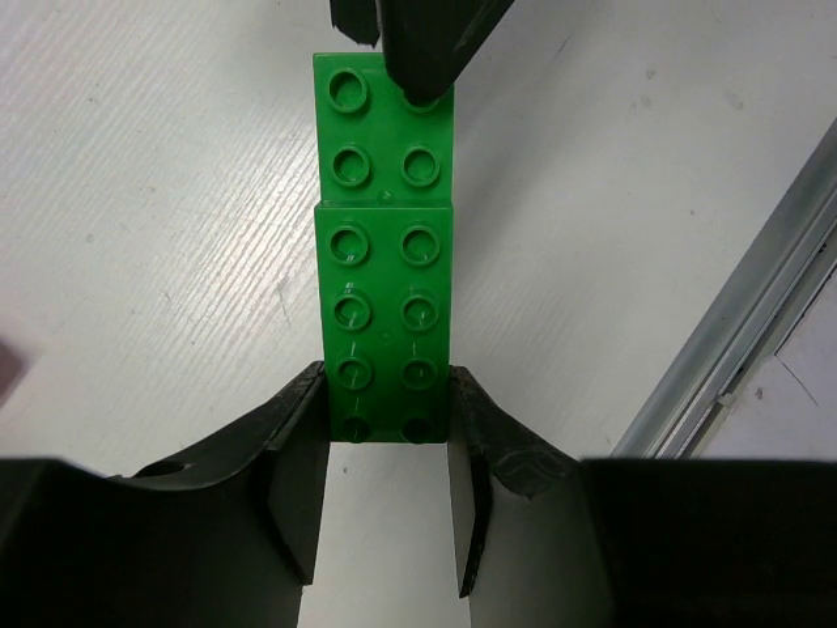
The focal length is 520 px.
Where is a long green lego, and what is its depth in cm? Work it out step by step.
Location: (385, 209)
Edges: (383, 66), (383, 441)
Apparent size = 441 − 66 = 375 px
Real size ≈ 9.1 cm
Distance from the camera = focal length × real size ÷ apparent size = 520 × 9.1 ÷ 375 = 12.6 cm
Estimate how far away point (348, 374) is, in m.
0.128
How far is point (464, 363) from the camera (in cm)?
28.5
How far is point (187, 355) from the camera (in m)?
0.272
